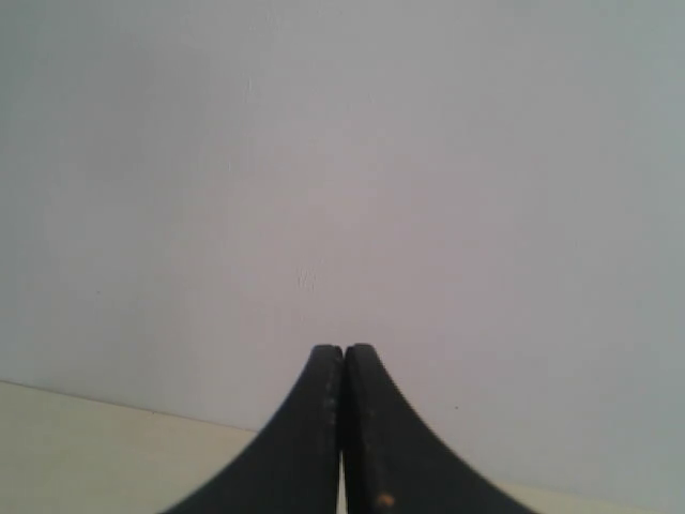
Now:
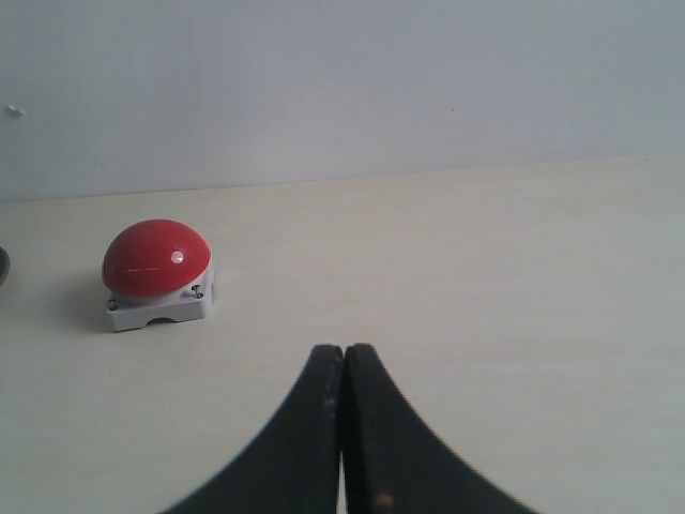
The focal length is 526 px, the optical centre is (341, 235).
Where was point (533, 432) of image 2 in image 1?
out of view
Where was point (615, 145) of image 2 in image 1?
[622, 491]
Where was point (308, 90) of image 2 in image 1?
[304, 343]
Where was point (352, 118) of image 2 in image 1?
hidden
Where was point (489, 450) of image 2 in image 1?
out of view
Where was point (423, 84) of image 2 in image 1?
[438, 375]
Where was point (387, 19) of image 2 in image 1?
[422, 302]
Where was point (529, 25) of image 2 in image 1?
[573, 355]
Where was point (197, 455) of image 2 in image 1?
out of view
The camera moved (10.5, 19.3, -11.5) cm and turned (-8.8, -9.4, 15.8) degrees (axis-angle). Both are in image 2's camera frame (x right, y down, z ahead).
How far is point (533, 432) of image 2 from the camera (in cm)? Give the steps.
In image 1: out of view, so can't triangulate
Depth by eye ≈ 32.9 cm
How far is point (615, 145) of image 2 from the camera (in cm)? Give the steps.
In image 1: (622, 491)
Lens distortion: small
Without the rotation = (622, 491) rotated by (8.8, 9.4, -15.8) degrees = (780, 320)
Parallax in y = 320 - 145 = 175 px
Pixels from centre = 320 - 235 = 85 px
Depth = (focal length · move down - pixels from centre · move ahead) / parallax = (526 · 19.3 - 85 · (-11.5)) / 175 = (10151.8 - (-977.5)) / 175 = 11129.3 / 175 = 63.6 cm
